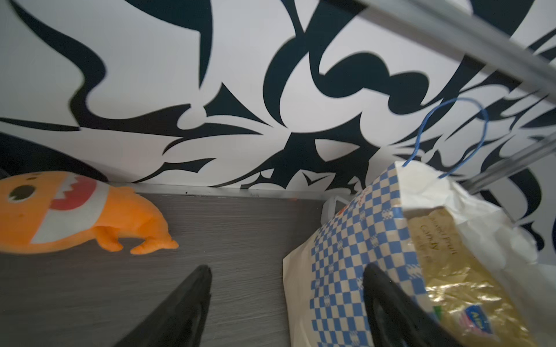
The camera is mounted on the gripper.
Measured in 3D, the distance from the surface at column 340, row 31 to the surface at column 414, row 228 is 300 millimetres.
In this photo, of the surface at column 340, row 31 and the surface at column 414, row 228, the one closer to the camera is the surface at column 340, row 31.
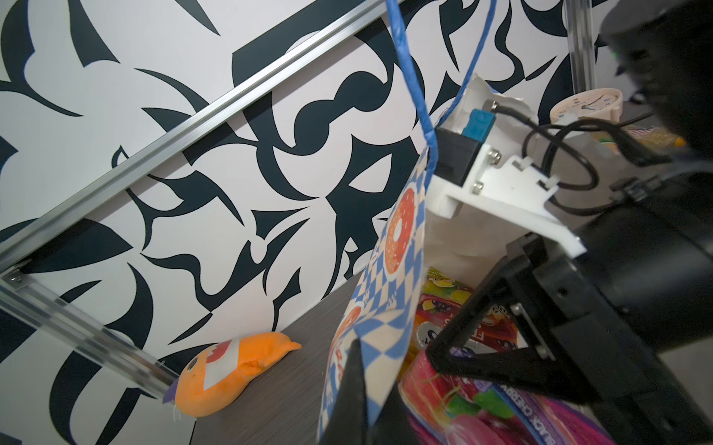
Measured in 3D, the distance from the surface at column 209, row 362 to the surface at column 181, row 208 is 263 millimetres.
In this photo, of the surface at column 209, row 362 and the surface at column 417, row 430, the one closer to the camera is the surface at column 417, row 430.
